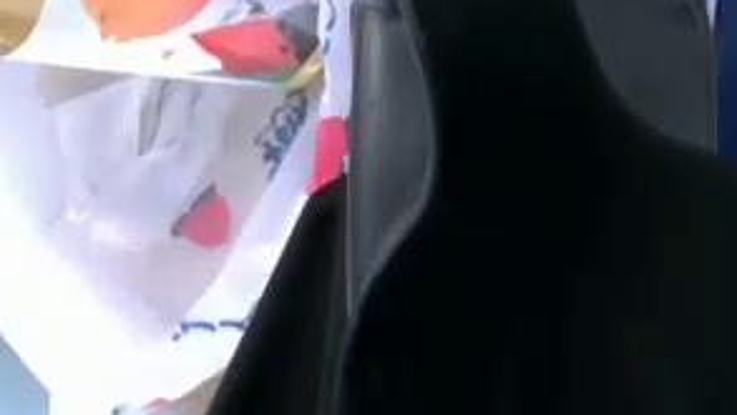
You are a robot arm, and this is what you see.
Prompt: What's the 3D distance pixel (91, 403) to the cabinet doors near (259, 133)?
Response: Not in the image

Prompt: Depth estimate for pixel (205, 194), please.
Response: Approximately 36.5 cm

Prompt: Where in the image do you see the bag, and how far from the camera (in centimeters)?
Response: (147, 222), 37.1 cm

